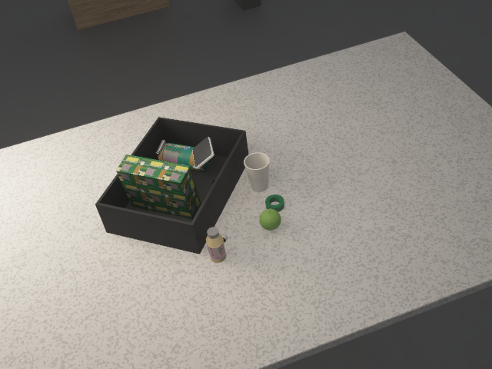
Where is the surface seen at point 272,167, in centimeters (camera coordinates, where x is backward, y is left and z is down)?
(-186.1, -8.3, -5.2)

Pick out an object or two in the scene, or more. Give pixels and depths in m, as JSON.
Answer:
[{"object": "bottle", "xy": [215, 245], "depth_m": 1.563}, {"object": "box", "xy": [159, 186], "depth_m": 1.655}]

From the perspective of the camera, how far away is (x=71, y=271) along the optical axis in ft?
5.392

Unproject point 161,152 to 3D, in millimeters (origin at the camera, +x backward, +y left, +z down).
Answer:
(-1868, 267, -100)

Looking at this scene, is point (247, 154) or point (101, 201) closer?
point (101, 201)

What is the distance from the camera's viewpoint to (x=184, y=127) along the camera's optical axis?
188.9cm

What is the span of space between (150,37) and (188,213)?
270.5cm

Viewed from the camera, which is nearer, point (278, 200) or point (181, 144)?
point (278, 200)

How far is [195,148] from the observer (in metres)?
1.821

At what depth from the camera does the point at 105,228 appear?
172.2 centimetres

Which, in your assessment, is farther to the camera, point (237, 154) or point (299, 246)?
point (237, 154)

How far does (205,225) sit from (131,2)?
10.184 feet

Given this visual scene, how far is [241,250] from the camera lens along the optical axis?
1636 mm

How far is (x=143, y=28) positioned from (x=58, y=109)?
3.240 feet

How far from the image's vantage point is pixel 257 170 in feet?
5.615

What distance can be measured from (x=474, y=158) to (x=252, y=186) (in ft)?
2.222

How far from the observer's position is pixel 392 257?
1565mm

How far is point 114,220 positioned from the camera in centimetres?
167.3
